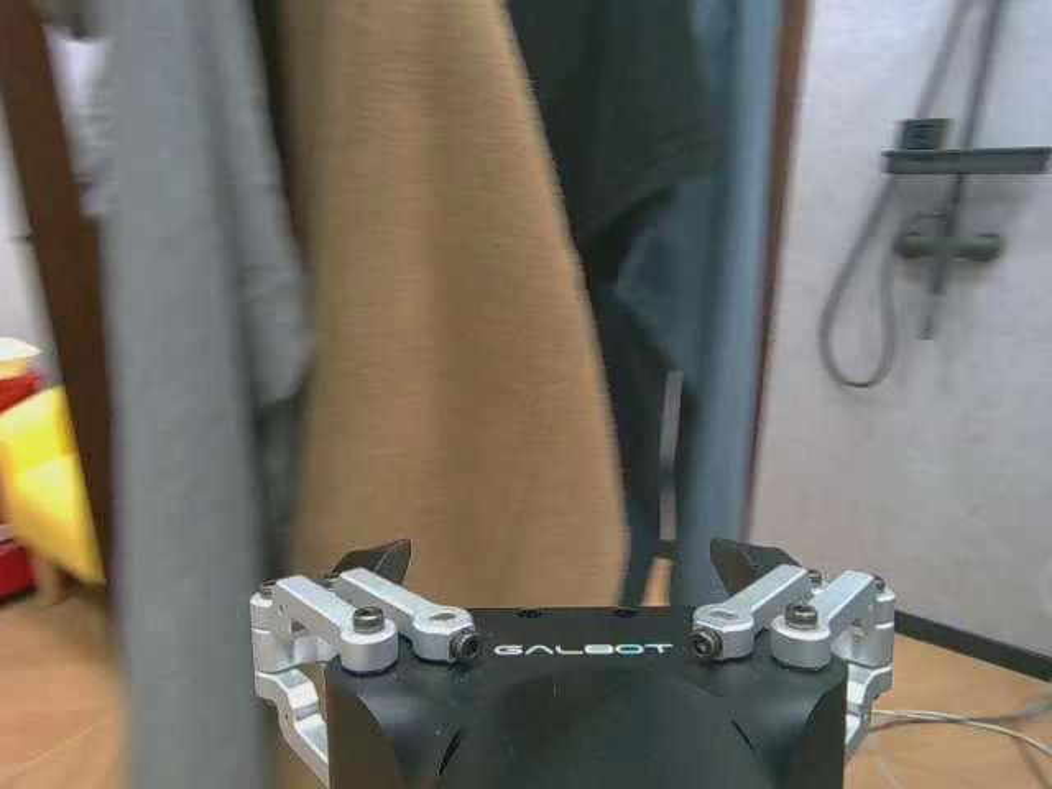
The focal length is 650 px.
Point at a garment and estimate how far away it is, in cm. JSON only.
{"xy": [206, 299], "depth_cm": 21.9}
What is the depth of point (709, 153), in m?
0.381
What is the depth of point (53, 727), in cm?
127.1
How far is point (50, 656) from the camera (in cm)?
146.3
